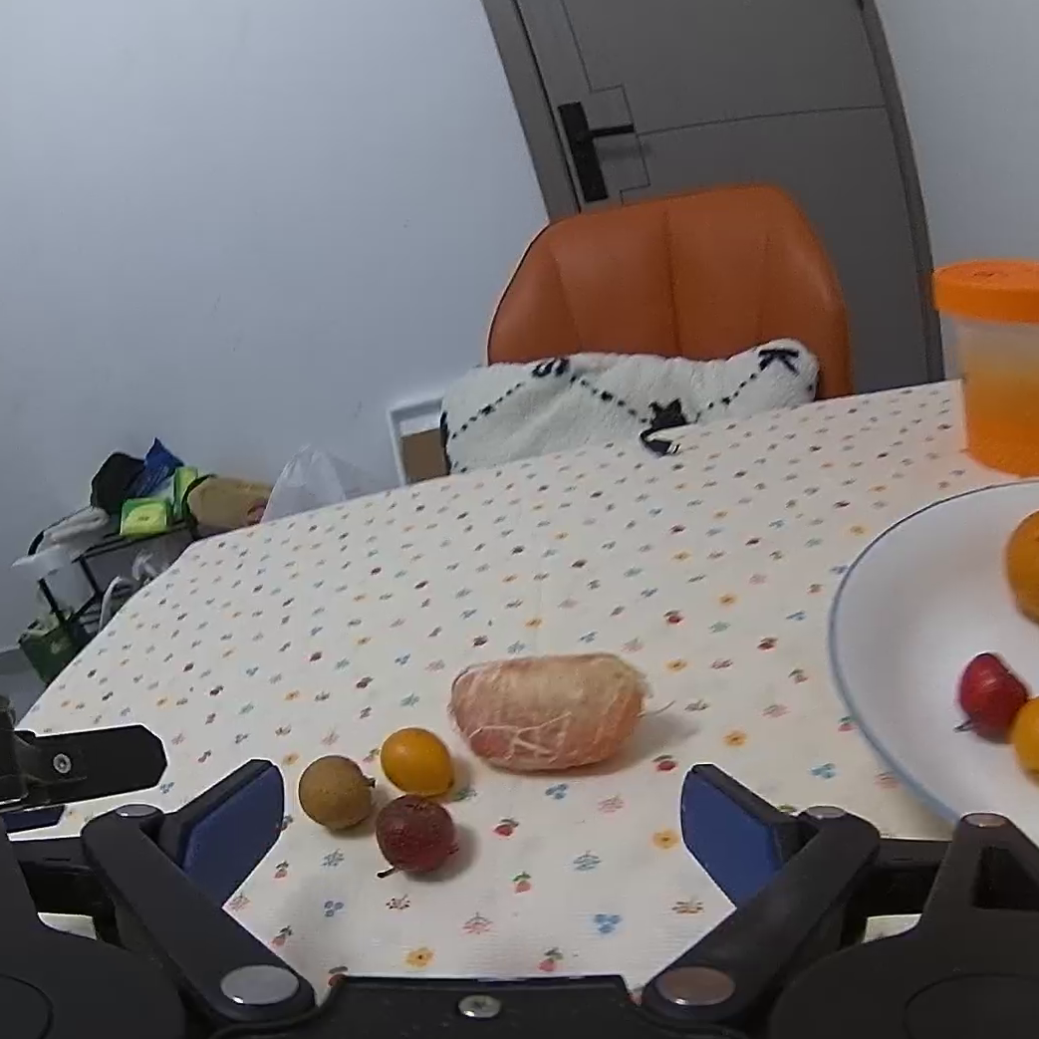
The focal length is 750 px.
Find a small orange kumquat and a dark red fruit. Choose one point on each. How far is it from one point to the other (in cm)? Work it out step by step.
Small orange kumquat: at (416, 760), depth ≈ 24.9 cm
Dark red fruit: at (416, 835), depth ≈ 21.8 cm
Gap across the image ≈ 1.7 cm
Depth gap = 24.9 − 21.8 = 3.1 cm
Straight-line distance = √(gap across the image² + depth gap²) = √(1.7² + 3.1²) = 3.5 cm
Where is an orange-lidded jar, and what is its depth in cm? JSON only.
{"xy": [1019, 375], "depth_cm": 29.5}
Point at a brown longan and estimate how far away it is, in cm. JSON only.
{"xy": [337, 793], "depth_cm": 24.5}
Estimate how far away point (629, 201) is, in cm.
144.1
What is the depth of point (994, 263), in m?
0.315
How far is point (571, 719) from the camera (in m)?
0.239
